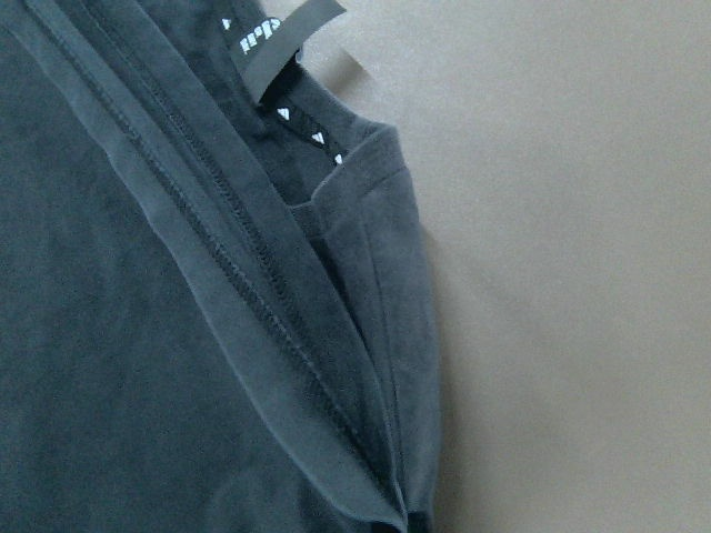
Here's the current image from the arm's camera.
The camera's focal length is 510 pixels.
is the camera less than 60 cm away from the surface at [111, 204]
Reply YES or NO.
YES
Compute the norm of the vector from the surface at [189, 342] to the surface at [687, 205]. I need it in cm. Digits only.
20.9
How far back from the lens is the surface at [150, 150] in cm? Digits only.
22.7
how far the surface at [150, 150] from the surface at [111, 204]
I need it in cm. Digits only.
3.4
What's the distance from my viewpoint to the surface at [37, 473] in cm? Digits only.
21.5
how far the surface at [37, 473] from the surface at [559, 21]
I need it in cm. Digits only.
29.3
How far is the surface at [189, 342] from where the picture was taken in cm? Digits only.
21.9
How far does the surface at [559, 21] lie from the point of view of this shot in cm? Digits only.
22.0
